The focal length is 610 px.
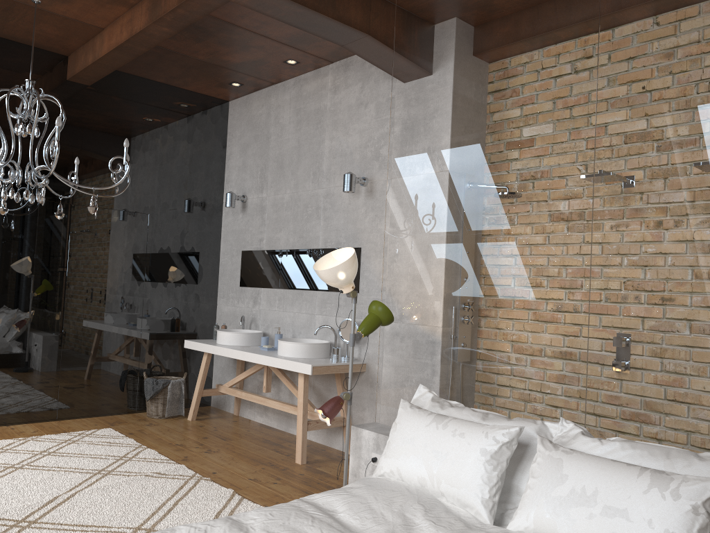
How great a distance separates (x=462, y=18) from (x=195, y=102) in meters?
3.76

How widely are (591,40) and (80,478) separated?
4011mm

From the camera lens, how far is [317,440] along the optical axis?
5.34 meters

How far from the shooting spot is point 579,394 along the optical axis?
2.95 m

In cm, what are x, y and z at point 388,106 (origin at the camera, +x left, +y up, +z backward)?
(-27, 129, -496)

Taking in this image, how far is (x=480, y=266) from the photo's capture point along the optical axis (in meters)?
3.43

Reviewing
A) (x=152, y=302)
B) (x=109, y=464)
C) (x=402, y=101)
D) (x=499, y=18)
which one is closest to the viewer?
(x=499, y=18)

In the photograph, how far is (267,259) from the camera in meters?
6.08

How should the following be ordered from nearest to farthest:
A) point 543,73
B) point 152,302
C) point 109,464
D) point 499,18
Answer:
point 543,73
point 499,18
point 109,464
point 152,302

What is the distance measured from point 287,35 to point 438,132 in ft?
6.41

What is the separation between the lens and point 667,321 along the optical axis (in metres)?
2.68

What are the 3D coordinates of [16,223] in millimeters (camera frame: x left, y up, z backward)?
(2977, 382, -5415)

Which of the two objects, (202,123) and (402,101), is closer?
(402,101)

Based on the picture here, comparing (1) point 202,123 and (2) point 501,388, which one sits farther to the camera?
(1) point 202,123

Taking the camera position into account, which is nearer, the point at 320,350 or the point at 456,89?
the point at 456,89

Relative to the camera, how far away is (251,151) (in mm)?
6437

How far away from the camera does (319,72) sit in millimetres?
5658

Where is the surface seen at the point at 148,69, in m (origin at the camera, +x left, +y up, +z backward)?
(2.00, 1.90, -5.95)

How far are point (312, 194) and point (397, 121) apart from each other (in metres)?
1.79

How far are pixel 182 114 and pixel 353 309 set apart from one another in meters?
3.83

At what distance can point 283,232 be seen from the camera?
5.91m

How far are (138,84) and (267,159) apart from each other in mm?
1491

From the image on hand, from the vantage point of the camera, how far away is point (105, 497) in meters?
3.69
